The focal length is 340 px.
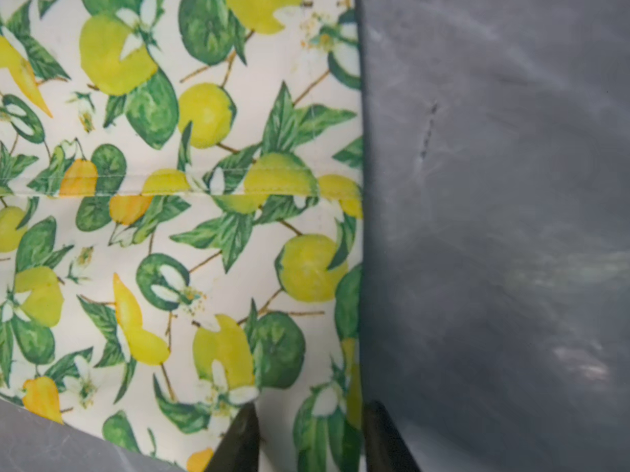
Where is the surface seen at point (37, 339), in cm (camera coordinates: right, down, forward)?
(-10.5, 3.7, 13.0)

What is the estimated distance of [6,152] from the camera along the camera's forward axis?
0.137 meters

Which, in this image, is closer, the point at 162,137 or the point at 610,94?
the point at 610,94

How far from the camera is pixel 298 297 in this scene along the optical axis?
0.312 ft

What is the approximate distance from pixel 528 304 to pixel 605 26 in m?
0.060

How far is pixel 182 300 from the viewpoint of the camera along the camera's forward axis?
0.108 meters

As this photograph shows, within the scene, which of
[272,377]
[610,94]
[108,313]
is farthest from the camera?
[108,313]

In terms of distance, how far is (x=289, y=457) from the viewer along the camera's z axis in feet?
0.305

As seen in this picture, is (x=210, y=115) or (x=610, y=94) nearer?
(x=610, y=94)

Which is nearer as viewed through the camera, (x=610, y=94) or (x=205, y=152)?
(x=610, y=94)

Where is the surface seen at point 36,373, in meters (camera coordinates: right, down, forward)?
(-0.107, 0.050, 0.133)

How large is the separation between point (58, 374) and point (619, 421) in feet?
0.570

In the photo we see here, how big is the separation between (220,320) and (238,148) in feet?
0.159

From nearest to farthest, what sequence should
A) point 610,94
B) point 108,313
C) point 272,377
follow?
1. point 610,94
2. point 272,377
3. point 108,313

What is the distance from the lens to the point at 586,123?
0.249ft

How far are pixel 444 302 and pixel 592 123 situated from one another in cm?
5.1

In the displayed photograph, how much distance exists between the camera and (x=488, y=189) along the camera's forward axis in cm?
8.5

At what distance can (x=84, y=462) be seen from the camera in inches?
6.51

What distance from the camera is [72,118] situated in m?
0.119

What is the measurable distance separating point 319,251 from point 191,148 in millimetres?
51

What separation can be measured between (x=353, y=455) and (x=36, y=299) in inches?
4.90

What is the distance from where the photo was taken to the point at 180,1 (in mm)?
96

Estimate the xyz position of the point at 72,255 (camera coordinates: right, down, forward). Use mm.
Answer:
(-87, 7, 123)
